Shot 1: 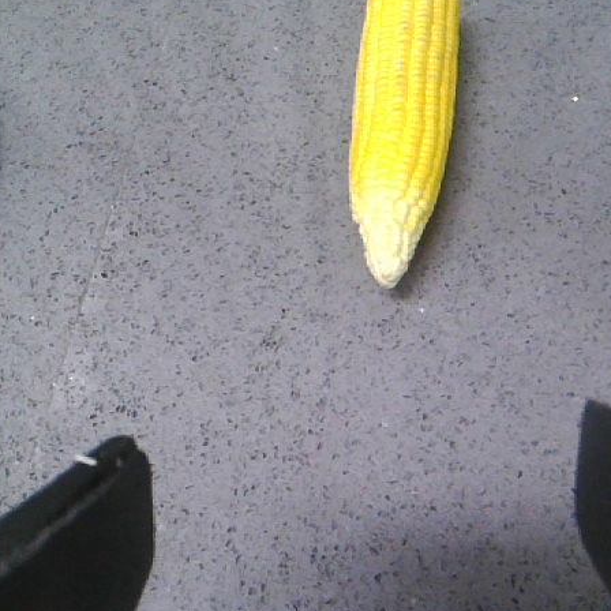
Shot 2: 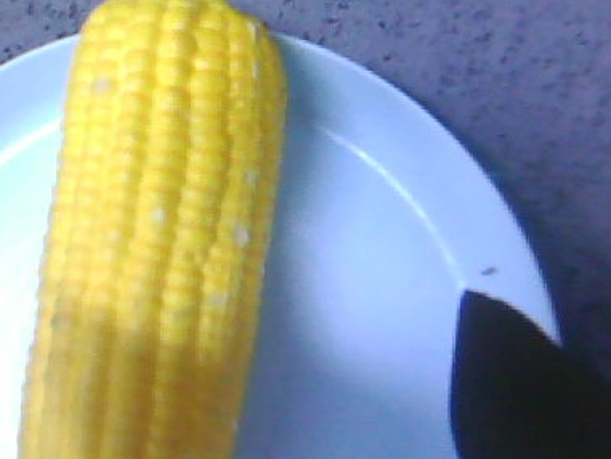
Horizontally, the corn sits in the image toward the left.
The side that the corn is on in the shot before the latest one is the right.
